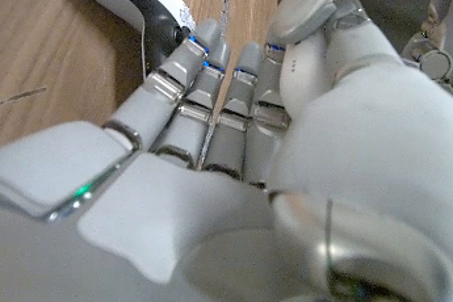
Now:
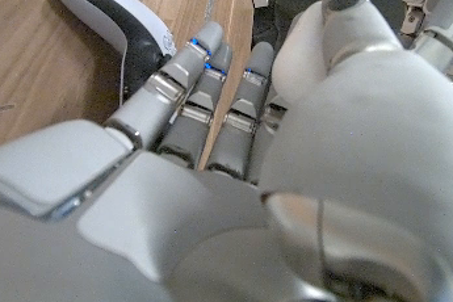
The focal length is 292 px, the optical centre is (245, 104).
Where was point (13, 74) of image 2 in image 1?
[42, 59]
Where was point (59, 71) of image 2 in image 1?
[84, 54]
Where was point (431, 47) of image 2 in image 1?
moved
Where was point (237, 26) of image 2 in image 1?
out of view
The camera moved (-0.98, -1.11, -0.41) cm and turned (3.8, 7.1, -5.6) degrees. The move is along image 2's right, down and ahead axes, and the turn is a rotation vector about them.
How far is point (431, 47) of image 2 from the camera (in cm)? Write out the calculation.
Same point in image 1: it moved, so can't triangulate
Depth ≈ 12.9 cm
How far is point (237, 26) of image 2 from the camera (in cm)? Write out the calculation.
Same point in image 1: out of view, so can't triangulate
Depth ≈ 69.7 cm
